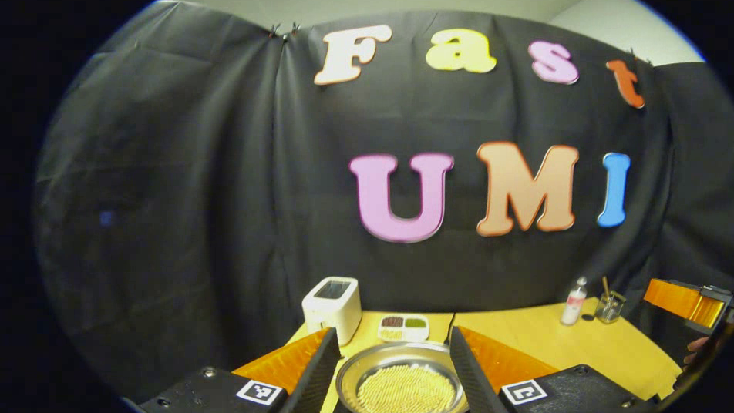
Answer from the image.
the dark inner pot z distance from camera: not in the image
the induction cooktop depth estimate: not in view
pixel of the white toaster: (331,307)
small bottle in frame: yes
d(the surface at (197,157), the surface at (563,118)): 1097 mm
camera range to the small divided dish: 656 mm
